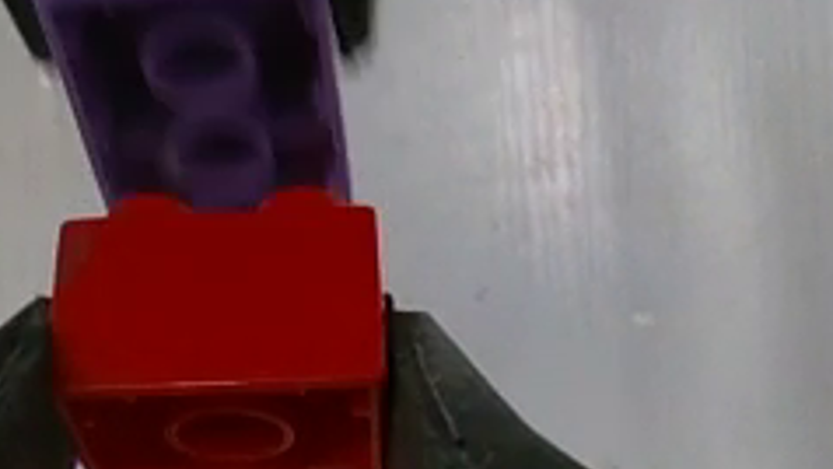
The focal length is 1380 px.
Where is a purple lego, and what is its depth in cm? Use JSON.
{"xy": [190, 47], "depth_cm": 15.6}
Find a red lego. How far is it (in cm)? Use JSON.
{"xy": [222, 337], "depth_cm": 12.8}
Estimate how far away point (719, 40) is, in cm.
36.6
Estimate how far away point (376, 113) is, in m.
0.407
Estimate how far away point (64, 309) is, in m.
0.131
